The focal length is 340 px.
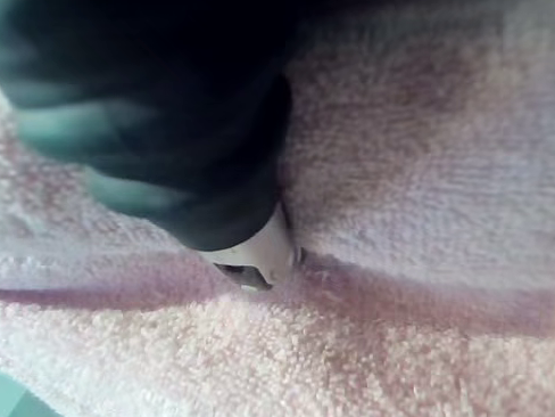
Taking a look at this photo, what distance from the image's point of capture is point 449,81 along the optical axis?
94 mm

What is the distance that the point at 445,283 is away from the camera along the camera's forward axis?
10.9 centimetres

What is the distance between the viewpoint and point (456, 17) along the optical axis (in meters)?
0.090

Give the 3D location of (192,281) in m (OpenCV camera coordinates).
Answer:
(-0.025, 0.021, 0.099)

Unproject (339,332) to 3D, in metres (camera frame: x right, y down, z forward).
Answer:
(0.018, 0.036, 0.100)

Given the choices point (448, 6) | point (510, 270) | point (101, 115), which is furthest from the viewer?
point (510, 270)

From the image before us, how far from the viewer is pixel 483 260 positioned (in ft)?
0.362

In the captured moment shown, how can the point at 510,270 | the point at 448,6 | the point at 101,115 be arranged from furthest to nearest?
the point at 510,270 > the point at 448,6 > the point at 101,115

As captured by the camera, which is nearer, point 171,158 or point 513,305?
point 171,158

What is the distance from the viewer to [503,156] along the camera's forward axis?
96mm

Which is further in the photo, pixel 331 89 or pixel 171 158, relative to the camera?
pixel 331 89

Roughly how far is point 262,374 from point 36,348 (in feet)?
0.242

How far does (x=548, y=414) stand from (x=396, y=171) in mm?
100

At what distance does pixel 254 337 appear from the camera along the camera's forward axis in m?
0.100

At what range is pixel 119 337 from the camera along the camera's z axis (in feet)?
0.341

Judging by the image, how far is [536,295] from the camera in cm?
11.9

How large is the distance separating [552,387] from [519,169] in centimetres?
8.0

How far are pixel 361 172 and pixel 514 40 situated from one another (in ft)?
0.163

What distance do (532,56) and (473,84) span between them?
0.014 m

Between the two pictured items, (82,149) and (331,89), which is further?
(331,89)

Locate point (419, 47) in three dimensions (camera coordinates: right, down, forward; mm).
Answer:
(37, -42, 93)

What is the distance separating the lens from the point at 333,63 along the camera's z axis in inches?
3.71
